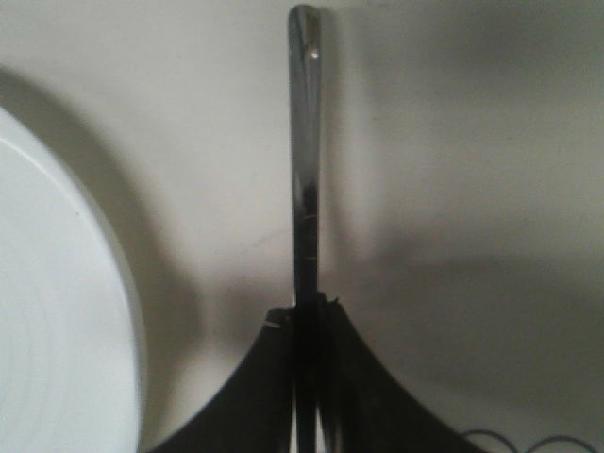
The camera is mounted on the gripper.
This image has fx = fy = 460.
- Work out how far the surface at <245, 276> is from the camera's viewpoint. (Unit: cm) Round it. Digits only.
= 14
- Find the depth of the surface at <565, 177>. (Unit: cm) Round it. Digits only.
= 13
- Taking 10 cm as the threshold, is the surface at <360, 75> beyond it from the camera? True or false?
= true
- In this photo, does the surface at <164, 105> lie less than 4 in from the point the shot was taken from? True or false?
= false
